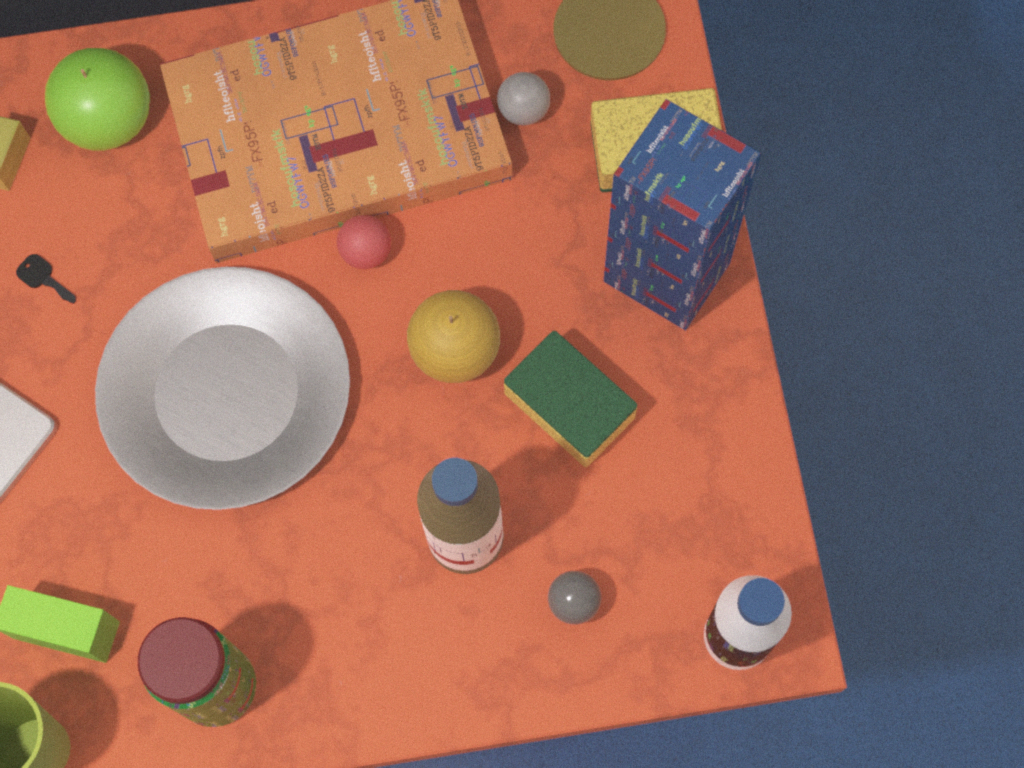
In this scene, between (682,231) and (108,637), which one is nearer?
(682,231)

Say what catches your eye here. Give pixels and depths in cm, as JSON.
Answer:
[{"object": "coaster", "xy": [609, 36], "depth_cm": 139.9}]

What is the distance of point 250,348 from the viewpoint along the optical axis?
1320mm

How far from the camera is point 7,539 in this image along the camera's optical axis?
1.28 meters

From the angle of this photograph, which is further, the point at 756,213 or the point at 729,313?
the point at 756,213

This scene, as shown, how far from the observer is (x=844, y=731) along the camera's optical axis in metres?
2.05

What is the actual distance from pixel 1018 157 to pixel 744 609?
1.36m

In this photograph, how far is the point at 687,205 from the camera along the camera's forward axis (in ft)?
3.73

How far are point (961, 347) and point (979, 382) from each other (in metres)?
0.05

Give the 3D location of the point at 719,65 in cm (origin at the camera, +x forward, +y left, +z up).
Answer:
(233.2, -28.7, 44.1)

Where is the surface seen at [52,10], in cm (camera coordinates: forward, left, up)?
(144.8, 39.5, 32.1)

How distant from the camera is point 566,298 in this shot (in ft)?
4.37

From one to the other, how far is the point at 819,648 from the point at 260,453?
446 mm

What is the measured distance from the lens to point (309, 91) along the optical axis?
1357 millimetres

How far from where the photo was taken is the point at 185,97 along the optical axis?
53.45 inches

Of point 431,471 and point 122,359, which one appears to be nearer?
point 431,471

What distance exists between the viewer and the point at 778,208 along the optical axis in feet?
7.43

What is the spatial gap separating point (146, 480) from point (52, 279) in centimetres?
19.3
